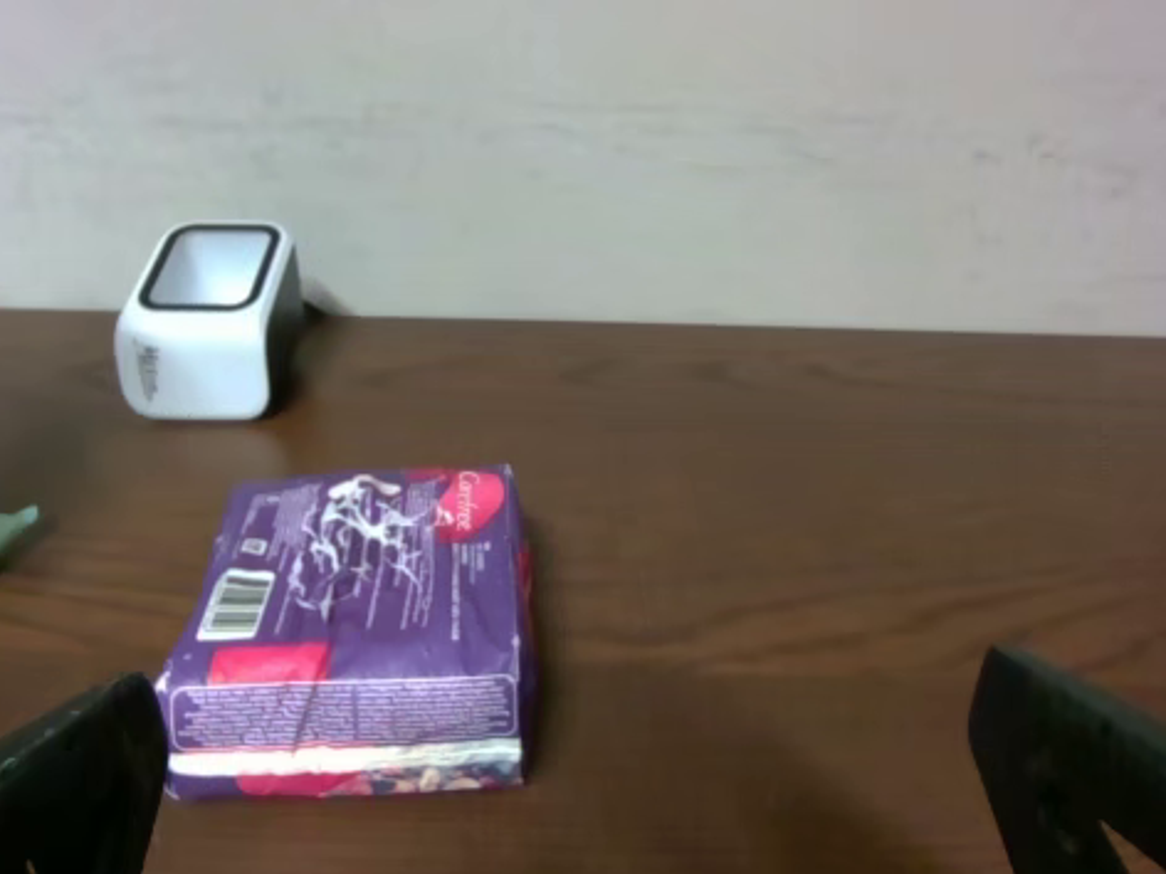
To fit around the purple pack at (347, 680), the fingers should spread 11.0 centimeters.
The depth at the purple pack at (347, 680) is 24.3 centimeters.
